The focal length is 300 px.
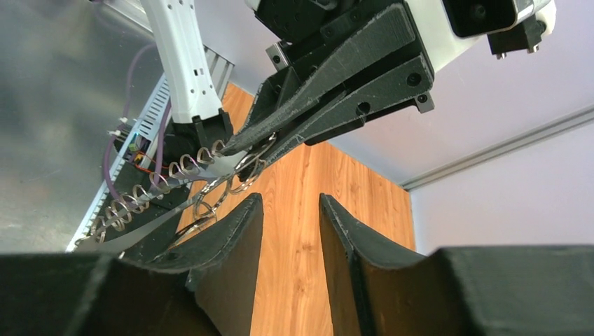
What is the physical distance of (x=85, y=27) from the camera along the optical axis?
1.785 feet

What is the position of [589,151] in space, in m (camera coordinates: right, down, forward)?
(0.701, -0.035, 0.707)

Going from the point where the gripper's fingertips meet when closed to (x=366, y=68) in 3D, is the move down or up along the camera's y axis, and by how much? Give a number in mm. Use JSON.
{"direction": "up", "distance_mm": 73}

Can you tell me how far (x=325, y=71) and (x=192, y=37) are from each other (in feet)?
1.04

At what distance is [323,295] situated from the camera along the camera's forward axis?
64.2 centimetres

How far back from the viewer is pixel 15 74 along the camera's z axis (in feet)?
1.47

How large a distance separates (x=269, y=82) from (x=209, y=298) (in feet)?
0.56

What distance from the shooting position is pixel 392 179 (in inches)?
41.21

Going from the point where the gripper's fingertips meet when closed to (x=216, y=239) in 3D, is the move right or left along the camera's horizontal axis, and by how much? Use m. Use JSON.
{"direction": "left", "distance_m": 0.017}

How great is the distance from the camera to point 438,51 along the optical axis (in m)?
0.18

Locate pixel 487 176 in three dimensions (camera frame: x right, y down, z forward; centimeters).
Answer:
(56.5, 3.1, 87.1)

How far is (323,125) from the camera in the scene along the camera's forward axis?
0.563 ft

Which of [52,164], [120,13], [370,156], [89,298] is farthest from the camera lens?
[370,156]

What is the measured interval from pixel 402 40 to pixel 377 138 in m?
0.77

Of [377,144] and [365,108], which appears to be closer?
[365,108]

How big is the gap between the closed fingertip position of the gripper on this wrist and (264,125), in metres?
0.04

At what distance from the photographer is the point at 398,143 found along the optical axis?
2.971 feet

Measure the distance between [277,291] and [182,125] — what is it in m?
0.36

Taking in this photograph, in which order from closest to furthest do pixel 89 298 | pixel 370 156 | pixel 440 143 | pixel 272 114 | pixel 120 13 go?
pixel 89 298, pixel 272 114, pixel 120 13, pixel 440 143, pixel 370 156

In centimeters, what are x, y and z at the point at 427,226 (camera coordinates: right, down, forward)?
(42.7, 19.2, 95.5)

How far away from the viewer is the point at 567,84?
0.69 metres

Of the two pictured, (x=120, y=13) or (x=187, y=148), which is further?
(x=120, y=13)

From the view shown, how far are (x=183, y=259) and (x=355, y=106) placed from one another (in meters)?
0.13

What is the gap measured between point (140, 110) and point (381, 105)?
50.5 centimetres

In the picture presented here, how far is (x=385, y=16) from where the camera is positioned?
0.515 ft

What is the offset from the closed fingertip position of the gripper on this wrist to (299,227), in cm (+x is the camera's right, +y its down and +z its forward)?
(1.8, 11.9, 52.7)

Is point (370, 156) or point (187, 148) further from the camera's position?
point (370, 156)
